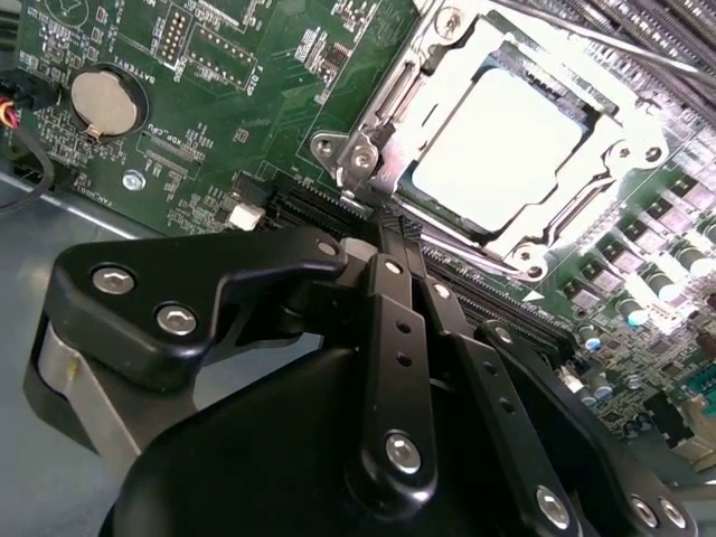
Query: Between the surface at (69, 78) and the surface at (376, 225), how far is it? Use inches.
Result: around 4.3 in
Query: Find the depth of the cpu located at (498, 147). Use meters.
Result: around 0.139 m
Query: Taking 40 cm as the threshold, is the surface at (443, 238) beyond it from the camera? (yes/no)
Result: no
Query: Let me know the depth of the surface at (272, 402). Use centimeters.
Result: around 7.0 cm
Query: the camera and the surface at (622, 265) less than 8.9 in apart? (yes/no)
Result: yes
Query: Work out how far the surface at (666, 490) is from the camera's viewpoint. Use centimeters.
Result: around 8.4 cm
